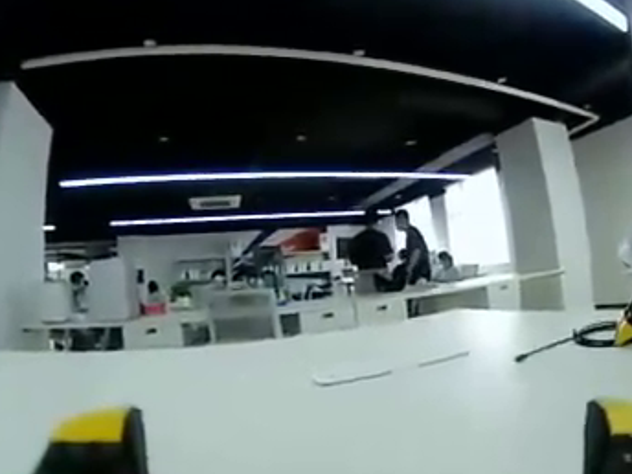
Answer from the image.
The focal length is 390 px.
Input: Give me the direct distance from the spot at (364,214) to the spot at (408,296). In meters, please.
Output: Straight line: 3.812 m.
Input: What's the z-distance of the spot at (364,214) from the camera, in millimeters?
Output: About 6601 mm.
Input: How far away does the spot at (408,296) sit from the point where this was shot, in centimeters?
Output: 288.7 cm, roughly.
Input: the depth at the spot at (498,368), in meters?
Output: It's roughly 0.531 m from the lens.
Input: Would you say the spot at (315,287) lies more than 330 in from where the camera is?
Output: nope
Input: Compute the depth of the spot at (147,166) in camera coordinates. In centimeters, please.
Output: 483.2 cm.
